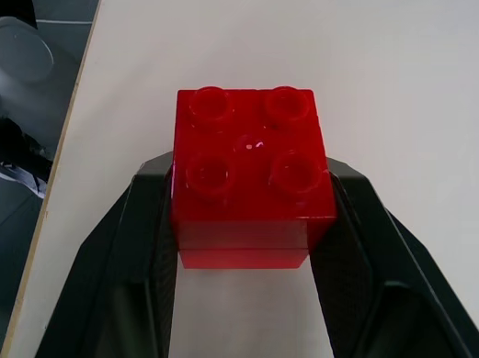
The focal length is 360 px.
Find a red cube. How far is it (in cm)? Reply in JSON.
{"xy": [254, 202], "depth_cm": 7.0}
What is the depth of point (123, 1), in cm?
18.2
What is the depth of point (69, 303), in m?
0.06
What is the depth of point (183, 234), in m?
0.07
